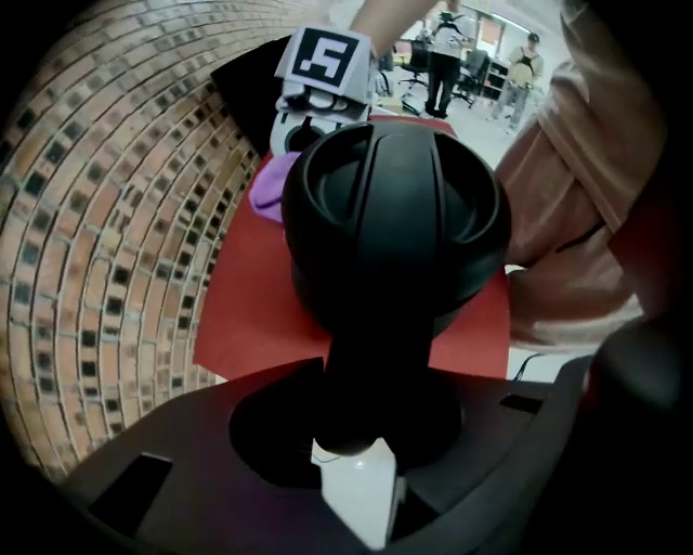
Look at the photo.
Input: I'm trying to tell which is farther from the camera, the spot at [249, 328] or the spot at [264, 227].
Output: the spot at [264, 227]
Input: What depth would a depth sensor at the camera report for the spot at [223, 206] (m)?
Output: about 0.551m
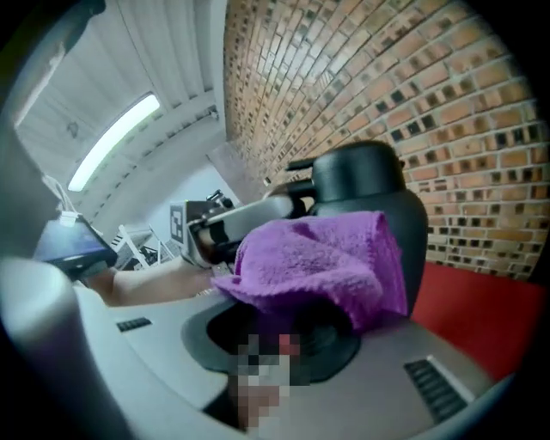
Input: I'm trying to tell which is farther from the camera, the spot at [209, 232] or the spot at [341, 180].
Output: the spot at [209, 232]
Input: What depth would a depth sensor at the camera report for the spot at [259, 161] (m)?
Output: about 1.574m
